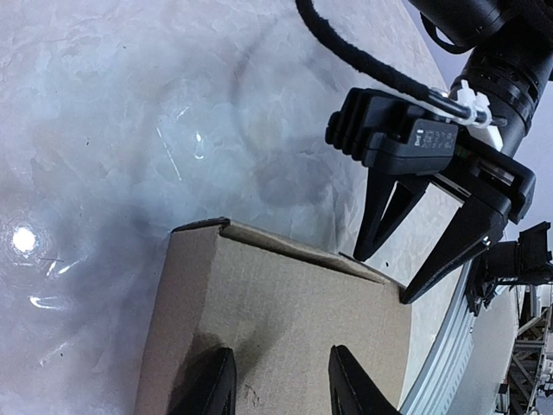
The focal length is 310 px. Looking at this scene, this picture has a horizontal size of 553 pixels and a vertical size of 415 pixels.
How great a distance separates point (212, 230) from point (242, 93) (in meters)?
0.115

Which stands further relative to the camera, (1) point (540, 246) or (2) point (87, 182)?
(1) point (540, 246)

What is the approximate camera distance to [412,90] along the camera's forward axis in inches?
3.47

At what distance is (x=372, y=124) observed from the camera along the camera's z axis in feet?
0.318

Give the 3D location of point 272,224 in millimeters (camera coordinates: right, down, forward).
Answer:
(-3, 10, 189)

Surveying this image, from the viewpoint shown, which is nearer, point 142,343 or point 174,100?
point 142,343

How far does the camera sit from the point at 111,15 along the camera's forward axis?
136 millimetres

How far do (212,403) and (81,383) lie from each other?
9.9cm

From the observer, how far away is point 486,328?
449mm

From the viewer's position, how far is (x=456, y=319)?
358mm

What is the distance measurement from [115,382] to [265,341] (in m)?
0.086

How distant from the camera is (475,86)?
14.3cm

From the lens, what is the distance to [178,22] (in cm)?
16.2

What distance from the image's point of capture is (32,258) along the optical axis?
0.347ft

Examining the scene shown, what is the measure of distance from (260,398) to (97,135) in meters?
0.139

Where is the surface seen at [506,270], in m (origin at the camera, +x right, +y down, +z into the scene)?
(0.365, 0.099, 0.384)

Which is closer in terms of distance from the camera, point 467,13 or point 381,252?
point 467,13

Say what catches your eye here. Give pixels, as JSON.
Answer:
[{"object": "black cable", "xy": [363, 64]}]
